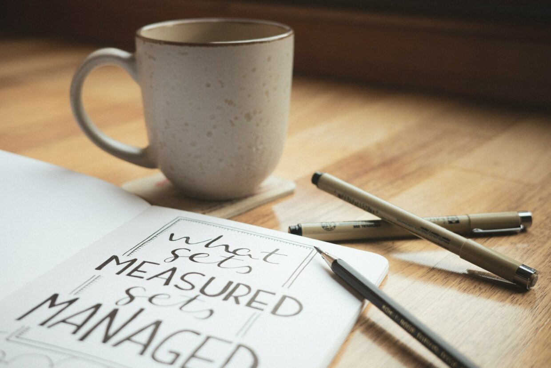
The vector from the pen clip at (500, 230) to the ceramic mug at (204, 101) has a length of 16.9 cm.
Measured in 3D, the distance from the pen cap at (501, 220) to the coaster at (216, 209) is 15.2 cm.
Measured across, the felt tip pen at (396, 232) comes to 1.1 cm.
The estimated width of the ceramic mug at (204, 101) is 11.7 cm.
